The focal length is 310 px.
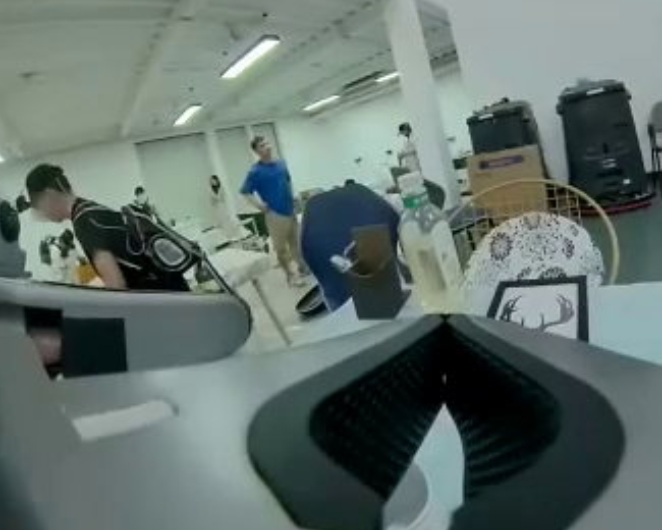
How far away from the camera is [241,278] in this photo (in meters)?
2.14

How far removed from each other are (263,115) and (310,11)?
2938 millimetres

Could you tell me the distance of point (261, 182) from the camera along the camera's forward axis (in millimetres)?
3222

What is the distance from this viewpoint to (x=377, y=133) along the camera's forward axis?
4.66 meters

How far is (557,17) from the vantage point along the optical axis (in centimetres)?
156.6

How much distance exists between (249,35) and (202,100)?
2302 mm

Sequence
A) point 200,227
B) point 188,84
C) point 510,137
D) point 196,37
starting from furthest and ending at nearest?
point 200,227 → point 188,84 → point 196,37 → point 510,137

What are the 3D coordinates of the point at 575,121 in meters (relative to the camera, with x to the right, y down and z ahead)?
(1.687, -0.952, 1.524)

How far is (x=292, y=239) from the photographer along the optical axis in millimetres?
3531

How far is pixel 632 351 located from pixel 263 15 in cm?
362.6

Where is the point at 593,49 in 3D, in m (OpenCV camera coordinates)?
(2.116, -1.738, 1.480)

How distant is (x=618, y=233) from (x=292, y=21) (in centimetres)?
374.5

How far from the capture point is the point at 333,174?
549.4cm

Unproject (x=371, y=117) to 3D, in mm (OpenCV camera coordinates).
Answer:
(547, -2343, 4602)

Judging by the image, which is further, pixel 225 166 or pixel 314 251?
pixel 225 166

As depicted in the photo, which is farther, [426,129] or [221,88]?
[221,88]

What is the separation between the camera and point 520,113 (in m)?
1.84

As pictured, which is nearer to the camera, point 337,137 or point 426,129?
point 426,129

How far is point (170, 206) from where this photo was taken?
5646mm

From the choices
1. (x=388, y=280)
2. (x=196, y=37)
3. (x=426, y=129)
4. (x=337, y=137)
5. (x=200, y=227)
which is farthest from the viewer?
(x=200, y=227)

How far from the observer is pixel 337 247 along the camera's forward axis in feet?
3.90

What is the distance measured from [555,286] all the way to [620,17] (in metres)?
2.88

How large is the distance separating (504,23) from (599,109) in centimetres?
140.6
